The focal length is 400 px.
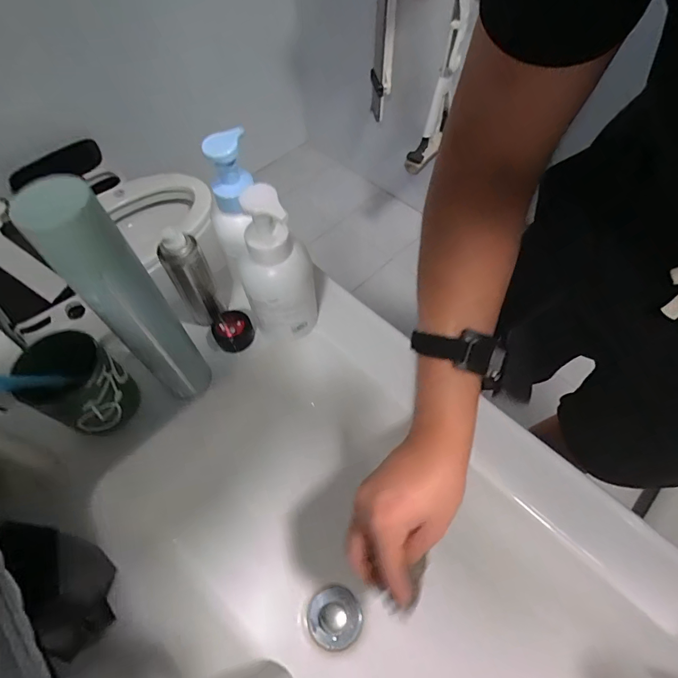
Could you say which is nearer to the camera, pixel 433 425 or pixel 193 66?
pixel 433 425

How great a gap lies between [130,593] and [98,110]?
1.223 metres

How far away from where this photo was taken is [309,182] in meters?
1.811

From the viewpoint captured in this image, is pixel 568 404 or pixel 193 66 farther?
pixel 193 66

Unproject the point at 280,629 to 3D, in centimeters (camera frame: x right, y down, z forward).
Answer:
(-6.6, 33.0, 45.8)

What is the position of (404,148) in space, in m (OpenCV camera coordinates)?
(0.287, -0.841, 1.780)

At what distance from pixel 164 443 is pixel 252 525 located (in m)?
0.148

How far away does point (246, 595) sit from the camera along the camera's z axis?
466 mm

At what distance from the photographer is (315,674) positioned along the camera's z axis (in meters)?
0.439

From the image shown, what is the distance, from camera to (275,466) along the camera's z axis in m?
0.516

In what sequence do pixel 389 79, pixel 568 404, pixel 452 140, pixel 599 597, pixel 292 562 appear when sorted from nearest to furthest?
1. pixel 452 140
2. pixel 599 597
3. pixel 292 562
4. pixel 568 404
5. pixel 389 79

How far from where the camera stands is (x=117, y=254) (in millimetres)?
294

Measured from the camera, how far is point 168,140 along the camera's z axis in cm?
139.3

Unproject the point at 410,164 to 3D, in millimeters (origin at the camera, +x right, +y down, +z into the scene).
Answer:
(216, -532, 1228)

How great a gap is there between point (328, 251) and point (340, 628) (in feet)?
4.466

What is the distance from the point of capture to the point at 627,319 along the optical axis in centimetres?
51.6

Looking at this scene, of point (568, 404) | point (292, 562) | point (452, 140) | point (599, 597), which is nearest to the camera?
point (452, 140)

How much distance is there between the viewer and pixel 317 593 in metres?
0.487

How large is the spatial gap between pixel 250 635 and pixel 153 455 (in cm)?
22.7

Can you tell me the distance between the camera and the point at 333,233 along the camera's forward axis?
164.6 cm

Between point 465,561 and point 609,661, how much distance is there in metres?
0.154

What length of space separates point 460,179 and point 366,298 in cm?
118.6

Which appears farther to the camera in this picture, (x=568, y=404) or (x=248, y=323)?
(x=568, y=404)
